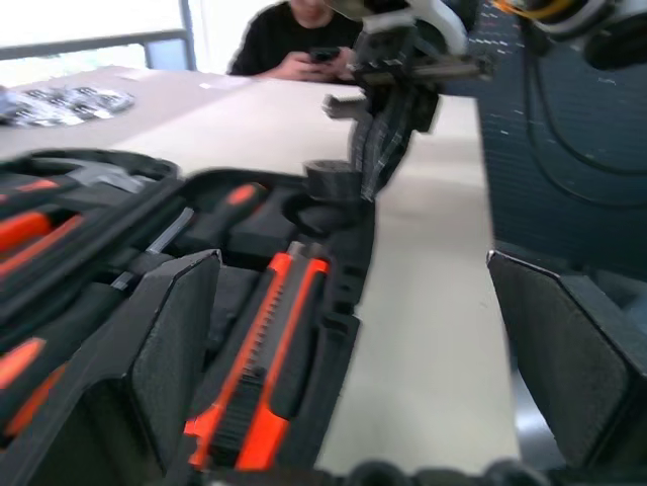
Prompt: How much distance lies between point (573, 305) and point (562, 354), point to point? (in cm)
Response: 1.0 cm

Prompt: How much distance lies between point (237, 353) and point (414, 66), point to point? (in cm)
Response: 17.7 cm

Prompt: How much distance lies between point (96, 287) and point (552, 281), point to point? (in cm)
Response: 18.7 cm

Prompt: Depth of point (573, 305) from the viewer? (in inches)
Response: 2.8 in

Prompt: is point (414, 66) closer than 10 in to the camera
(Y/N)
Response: Y

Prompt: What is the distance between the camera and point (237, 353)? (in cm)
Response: 15.6 cm

